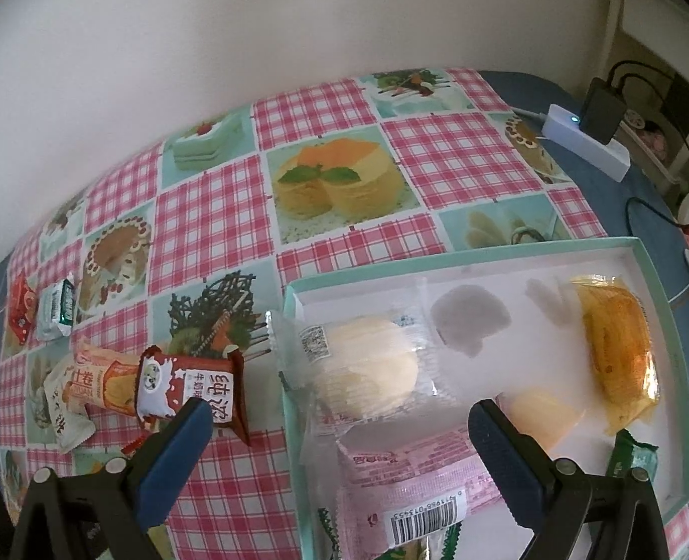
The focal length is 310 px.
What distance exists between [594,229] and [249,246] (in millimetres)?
301

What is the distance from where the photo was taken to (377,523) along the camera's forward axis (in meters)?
0.098

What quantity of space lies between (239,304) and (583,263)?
0.873 feet

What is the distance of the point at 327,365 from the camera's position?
138 millimetres

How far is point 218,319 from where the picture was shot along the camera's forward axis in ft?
0.687

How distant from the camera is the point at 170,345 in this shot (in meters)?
0.204

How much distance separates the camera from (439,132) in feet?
0.891

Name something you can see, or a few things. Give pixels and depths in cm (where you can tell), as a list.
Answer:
- black adapter (604,112)
- grey bun (469,318): 18.4 cm
- clear-bagged pale bun (364,368)
- orange cake (619,343)
- mint-rimmed tray (484,252): 18.1 cm
- white power strip (589,142)

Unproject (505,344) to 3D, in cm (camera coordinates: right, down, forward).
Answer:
(10.2, 3.9, 17.4)

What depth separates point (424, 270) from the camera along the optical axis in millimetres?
186

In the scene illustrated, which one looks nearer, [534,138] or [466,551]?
[466,551]

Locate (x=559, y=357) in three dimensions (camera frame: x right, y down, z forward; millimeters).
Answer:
(144, 47, 164)

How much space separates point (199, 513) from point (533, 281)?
0.924ft

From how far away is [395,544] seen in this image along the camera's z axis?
9.4 centimetres

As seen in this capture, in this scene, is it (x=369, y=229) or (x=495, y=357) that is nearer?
(x=495, y=357)

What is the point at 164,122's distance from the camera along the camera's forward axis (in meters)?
0.316

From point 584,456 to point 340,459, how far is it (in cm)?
16.2

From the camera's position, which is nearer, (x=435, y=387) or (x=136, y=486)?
(x=136, y=486)
